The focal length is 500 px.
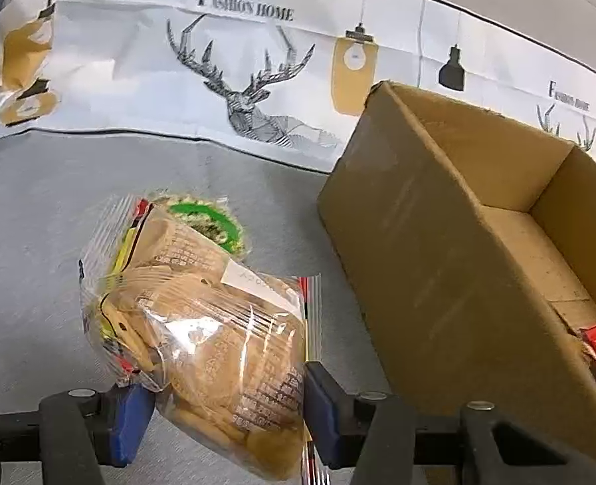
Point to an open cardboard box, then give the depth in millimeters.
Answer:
[497,235], 248 millimeters

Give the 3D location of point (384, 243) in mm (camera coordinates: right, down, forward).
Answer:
(60, 0, 342)

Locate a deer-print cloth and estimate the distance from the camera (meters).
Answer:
(244, 75), 0.555 meters

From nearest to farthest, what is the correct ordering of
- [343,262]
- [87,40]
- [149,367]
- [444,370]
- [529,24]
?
[149,367] → [444,370] → [343,262] → [87,40] → [529,24]

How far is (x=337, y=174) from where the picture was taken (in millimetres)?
411

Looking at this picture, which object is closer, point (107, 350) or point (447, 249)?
point (107, 350)

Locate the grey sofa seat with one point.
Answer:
(25, 235)

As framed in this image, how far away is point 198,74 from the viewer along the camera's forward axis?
20.98 inches

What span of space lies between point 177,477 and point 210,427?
0.12 metres

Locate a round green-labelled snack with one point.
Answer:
(204,218)

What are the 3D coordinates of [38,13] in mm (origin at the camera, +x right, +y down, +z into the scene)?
(-232, -216, 377)

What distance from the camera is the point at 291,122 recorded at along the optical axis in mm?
527

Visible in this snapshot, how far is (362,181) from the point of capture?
1.227ft

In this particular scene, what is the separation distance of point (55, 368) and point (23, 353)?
0.068 feet

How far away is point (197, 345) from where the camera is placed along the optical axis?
0.407ft

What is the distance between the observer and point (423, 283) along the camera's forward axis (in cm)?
30.0

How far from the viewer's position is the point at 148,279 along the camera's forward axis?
0.425 ft

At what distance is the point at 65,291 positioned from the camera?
0.907ft

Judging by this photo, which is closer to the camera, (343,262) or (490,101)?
(343,262)

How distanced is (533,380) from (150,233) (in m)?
0.19

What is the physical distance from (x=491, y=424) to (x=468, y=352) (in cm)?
18.0
